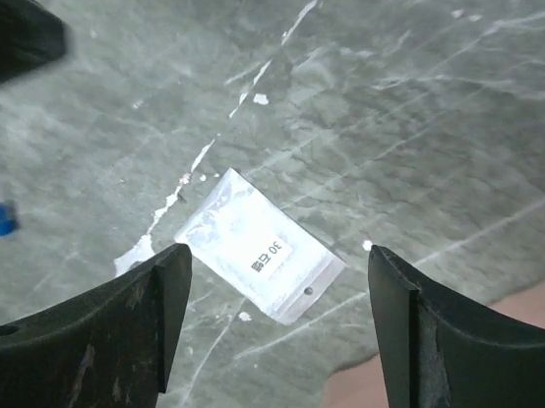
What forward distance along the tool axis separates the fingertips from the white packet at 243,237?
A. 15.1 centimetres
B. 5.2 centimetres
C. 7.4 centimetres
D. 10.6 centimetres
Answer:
C.
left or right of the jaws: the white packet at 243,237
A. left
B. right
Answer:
A.
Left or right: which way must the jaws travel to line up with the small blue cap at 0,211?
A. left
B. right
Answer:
A.
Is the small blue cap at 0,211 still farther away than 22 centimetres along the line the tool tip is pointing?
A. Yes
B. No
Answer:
B.
